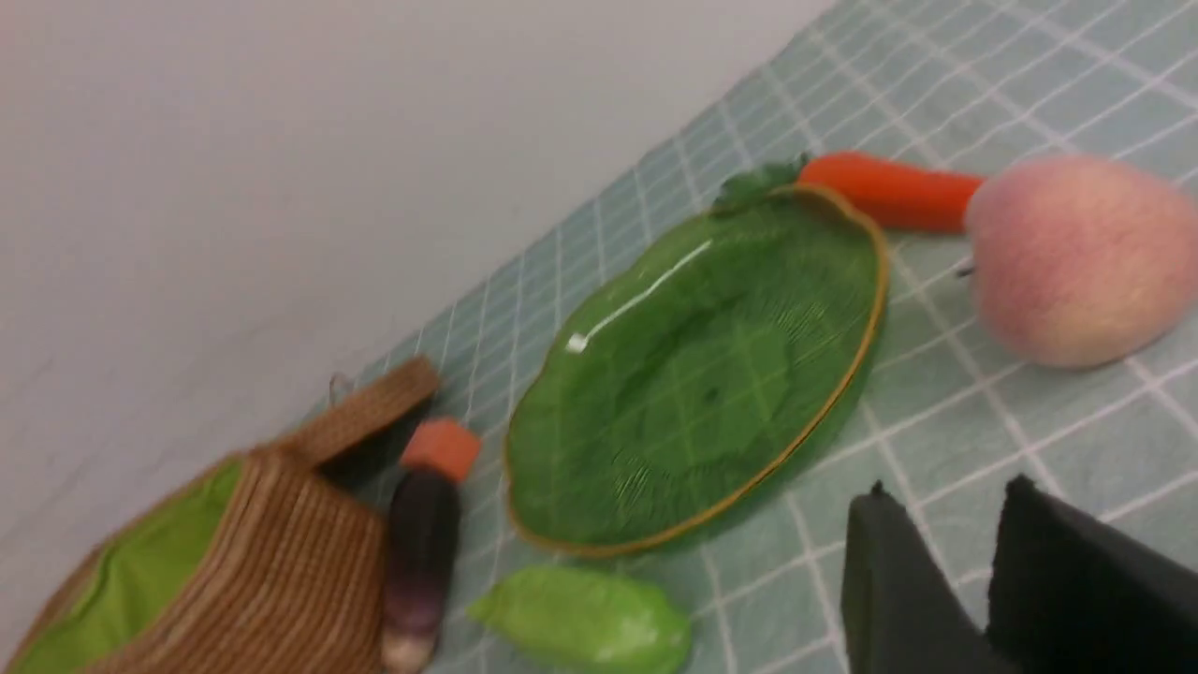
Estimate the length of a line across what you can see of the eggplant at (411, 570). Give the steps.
Actual size ≈ 4.0 cm
Endpoints: (385, 567), (451, 575)
Apparent size = √((451 - 385)² + (575 - 567)²) = 66 px
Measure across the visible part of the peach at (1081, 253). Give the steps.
Actual size ≈ 7.5 cm
Endpoints: (1081, 154), (1081, 367)
Apparent size = 367 - 154 = 213 px
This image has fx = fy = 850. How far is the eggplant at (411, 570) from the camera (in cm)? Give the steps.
Distance = focal length × actual size / apparent size = 850 × 4.0 / 66 = 51.5 cm
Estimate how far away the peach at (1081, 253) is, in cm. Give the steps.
Distance = focal length × actual size / apparent size = 850 × 7.5 / 213 = 29.9 cm
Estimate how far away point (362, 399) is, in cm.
61.0
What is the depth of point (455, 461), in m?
0.602
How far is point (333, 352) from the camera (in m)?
0.901
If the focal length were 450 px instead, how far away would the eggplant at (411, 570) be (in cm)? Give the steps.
Distance = focal length × actual size / apparent size = 450 × 4.0 / 66 = 27.3 cm
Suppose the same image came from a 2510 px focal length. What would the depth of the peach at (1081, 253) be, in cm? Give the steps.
Distance = focal length × actual size / apparent size = 2510 × 7.5 / 213 = 88.4 cm
